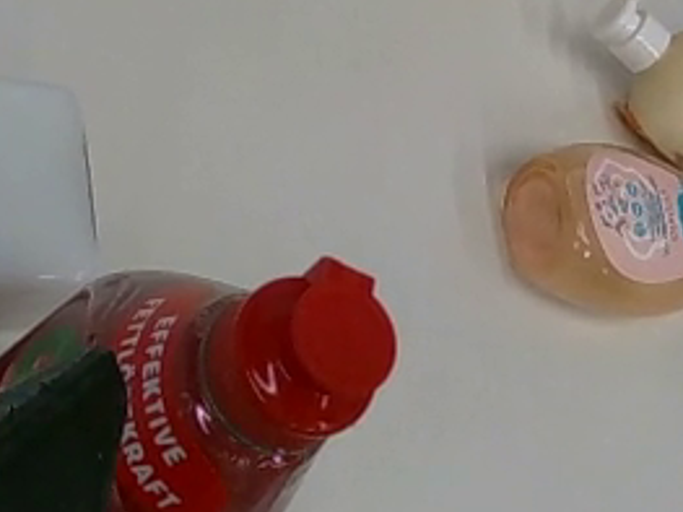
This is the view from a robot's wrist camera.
Between the point at (279, 362) and the point at (336, 1), how much farther out is the latter? Reply in plain English.
Roughly 31.9 cm farther from the camera.
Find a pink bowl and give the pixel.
I'd need a view that shows the pink bowl, and this one doesn't.
Can you see the red bottle? Reply YES or NO.
YES.
